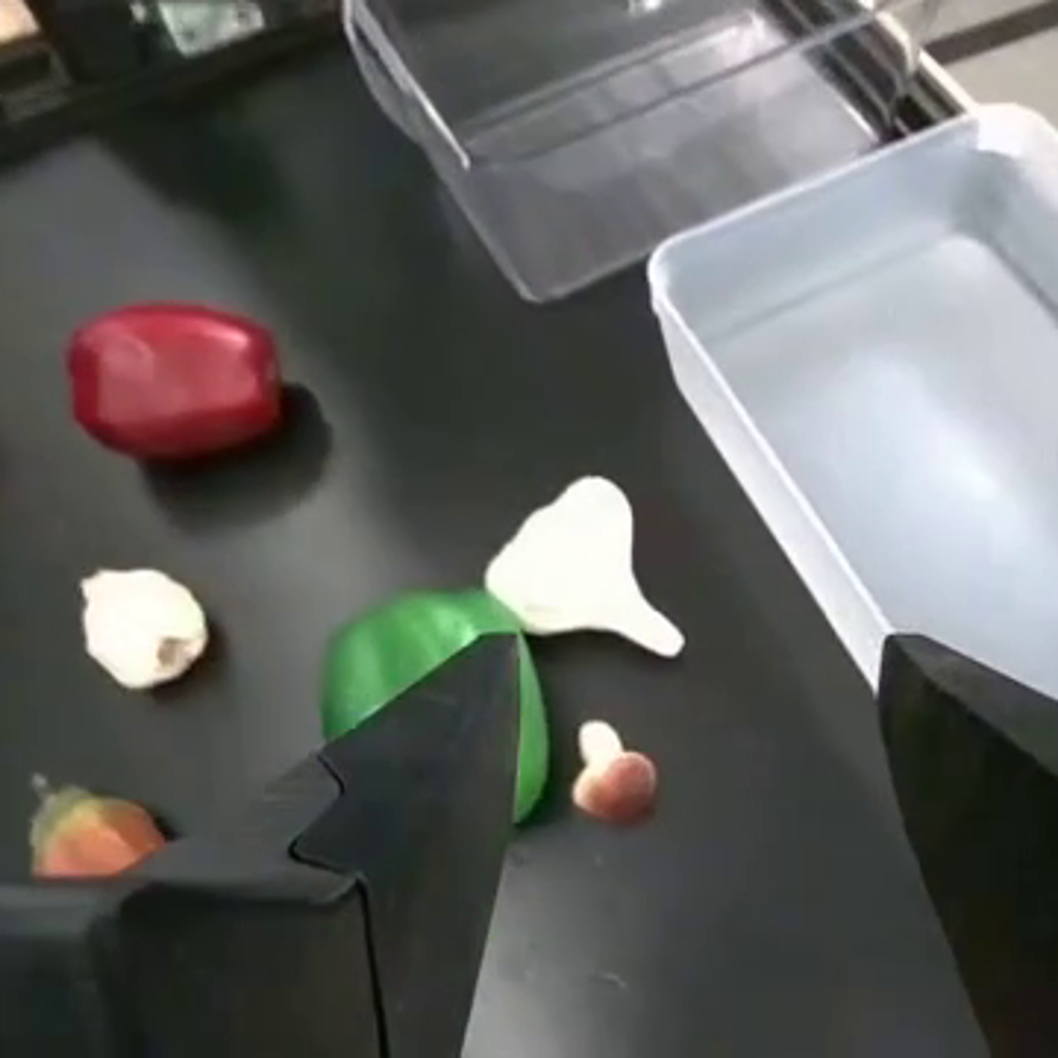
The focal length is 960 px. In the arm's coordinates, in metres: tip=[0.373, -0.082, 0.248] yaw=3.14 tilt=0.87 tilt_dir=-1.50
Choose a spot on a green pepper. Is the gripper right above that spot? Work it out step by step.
Green pepper: pixel (412, 633)
Going straight down, the gripper lands at: (725, 938)
Error right in the image ≈ -0.098 m
Error up in the image ≈ 0.085 m
Image right, in the arm's axes = (cos(yaw), sin(yaw)) = (cos(3.14), sin(3.14)) = (-1.000, 0.002)
Image up, in the arm's axes = (-sin(yaw), cos(yaw)) = (-0.002, -1.000)
Move = error right * image right + error up * image up = -0.098 * (-1.000, 0.002) + 0.085 * (-0.002, -1.000) = (0.098, -0.085) m
Target = tip + move = (0.373, -0.082) + (0.098, -0.085) = (0.471, -0.167) m
Distance to move = sqrt(0.098^2 + (-0.085)^2) = 0.130 m
Lined up (within 0.02 m)? 0.130 >= 0.02, so no
